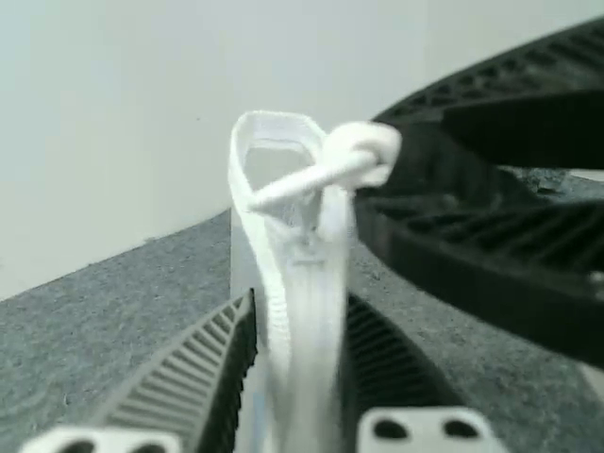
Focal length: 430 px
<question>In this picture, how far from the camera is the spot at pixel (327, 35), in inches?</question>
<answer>18.4</answer>
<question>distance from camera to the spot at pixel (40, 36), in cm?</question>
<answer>32.8</answer>
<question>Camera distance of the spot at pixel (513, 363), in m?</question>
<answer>0.269</answer>
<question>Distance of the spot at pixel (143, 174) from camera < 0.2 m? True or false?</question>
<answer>False</answer>
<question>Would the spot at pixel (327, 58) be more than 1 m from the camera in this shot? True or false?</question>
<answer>False</answer>
